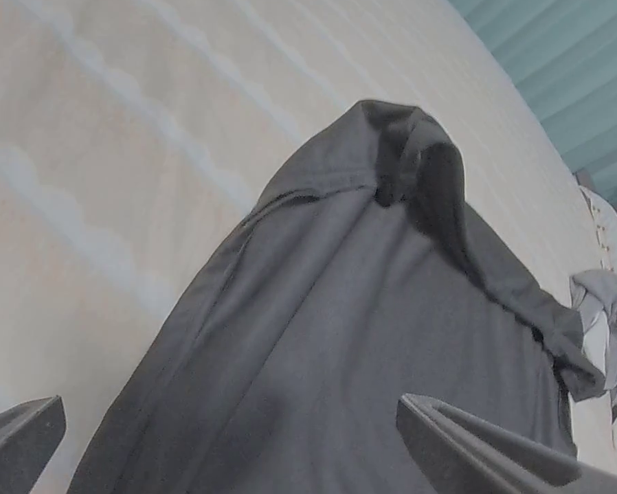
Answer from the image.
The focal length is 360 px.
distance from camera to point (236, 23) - 0.24 m
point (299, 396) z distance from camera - 0.17 m
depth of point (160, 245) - 0.15 m
